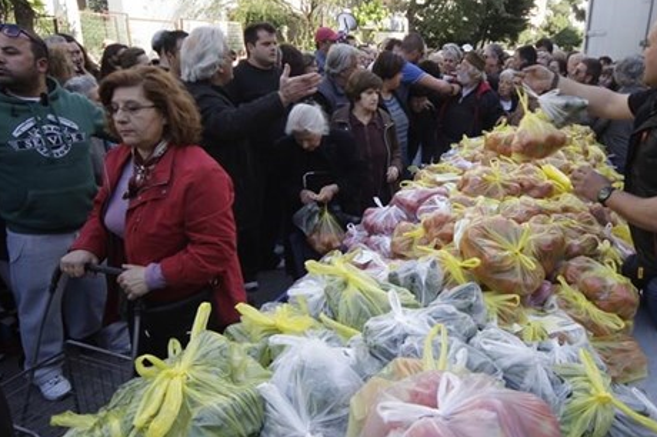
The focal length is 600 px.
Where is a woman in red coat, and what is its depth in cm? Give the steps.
Position in the image: (160, 210)
Edges: (137, 67), (183, 342)
Apparent size = sqrt((183 - 137)^2 + (342 - 67)^2) = 279 px
Actual size: about 101.8 cm
Depth = focal length * actual size / apparent size = 600 * 101.8 / 279 = 218.9 cm
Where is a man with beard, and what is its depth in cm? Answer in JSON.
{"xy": [24, 187], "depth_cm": 261.8}
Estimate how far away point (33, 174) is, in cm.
261.8
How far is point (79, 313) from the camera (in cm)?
295.9
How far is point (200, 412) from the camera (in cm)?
130.6
